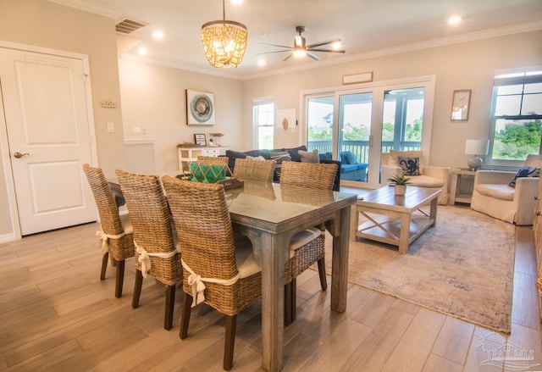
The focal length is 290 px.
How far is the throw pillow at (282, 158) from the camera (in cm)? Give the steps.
Opposite edges: (269, 158), (291, 158)
Actual size ≈ 37.8 cm
Size in pixels = 291 - 269 = 22 px
Depth = focal length × actual size / size in pixels = 290 × 37.8 / 22 = 498.3 cm
